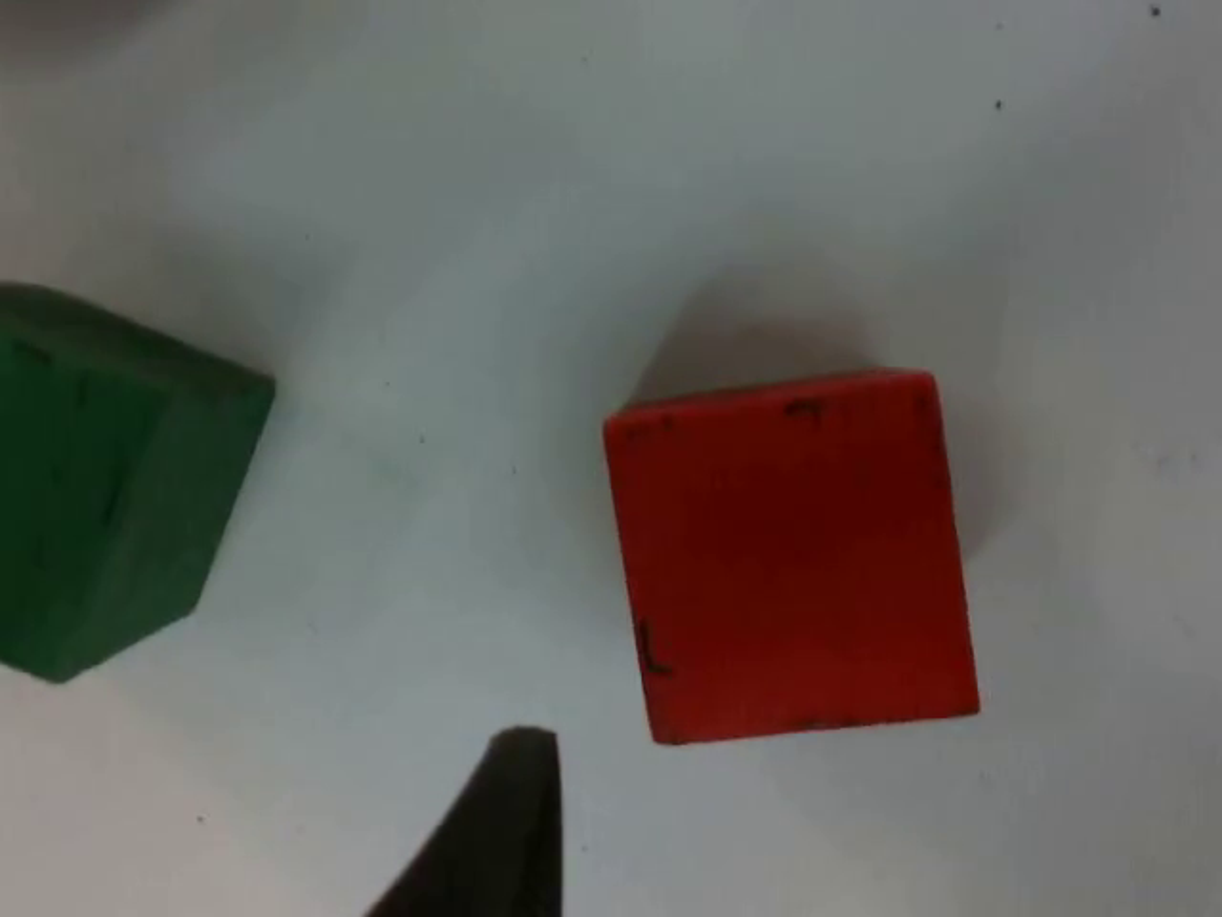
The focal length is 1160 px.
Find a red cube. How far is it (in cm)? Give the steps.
Position in the image: (795, 554)
Edge pixels: (628, 580), (957, 537)
Span in pixels = √((957 - 628)² + (580 - 537)²) = 332 px
Actual span ≈ 4.8 cm
Depth = focal length · actual span / span in pixels = 1160 · 4.8 / 332 = 16.8 cm
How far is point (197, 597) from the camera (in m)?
0.23
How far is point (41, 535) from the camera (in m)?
0.18
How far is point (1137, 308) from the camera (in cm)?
21.0
